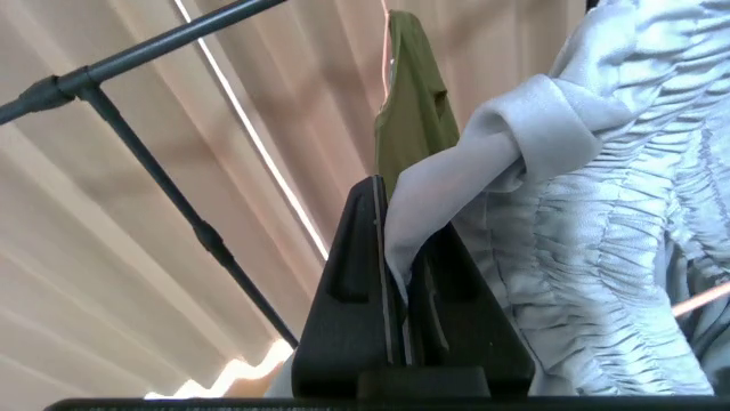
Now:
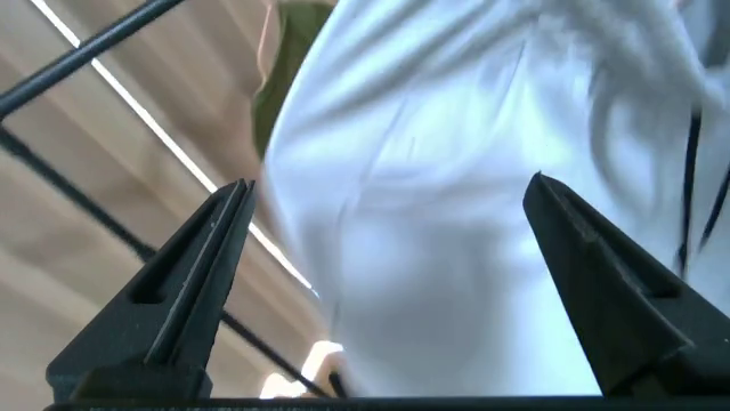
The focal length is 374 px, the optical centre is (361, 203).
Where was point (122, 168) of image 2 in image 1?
[191, 126]
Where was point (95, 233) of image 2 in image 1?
[152, 181]
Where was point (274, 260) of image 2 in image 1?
[311, 245]
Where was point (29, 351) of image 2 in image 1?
[72, 271]
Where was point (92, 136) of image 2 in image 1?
[171, 90]
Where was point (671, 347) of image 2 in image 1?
on the gripper
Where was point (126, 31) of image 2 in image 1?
[238, 16]
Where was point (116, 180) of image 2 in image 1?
[183, 137]
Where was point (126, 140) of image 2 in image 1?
[201, 102]
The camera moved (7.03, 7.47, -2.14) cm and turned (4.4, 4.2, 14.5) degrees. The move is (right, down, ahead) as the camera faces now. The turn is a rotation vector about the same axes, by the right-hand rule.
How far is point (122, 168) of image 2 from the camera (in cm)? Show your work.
Same point in image 1: (191, 126)
Lens distortion: small
With the camera's turn undone = (191, 126) rotated by (-4.4, -4.2, -14.5) degrees = (148, 202)
Shift in y = 202 - 168 = 34 px
Pixels from centre = 202 - 203 = -1 px
Depth = (focal length * move down - pixels from centre * move ahead) / shift = (374 * 7.47 - (-1) * (-2.14)) / 34 = (2793.78 - 2.14) / 34 = 2791.64 / 34 = 82.1 cm
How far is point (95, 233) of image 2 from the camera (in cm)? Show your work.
Same point in image 1: (152, 181)
Lens distortion: small
With the camera's turn undone = (152, 181) rotated by (-4.4, -4.2, -14.5) degrees = (119, 268)
Shift in y = 268 - 233 = 35 px
Pixels from centre = 268 - 203 = 65 px
Depth = (focal length * move down - pixels from centre * move ahead) / shift = (374 * 7.47 - 65 * (-2.14)) / 35 = (2793.78 - (-139.1)) / 35 = 2932.88 / 35 = 83.8 cm
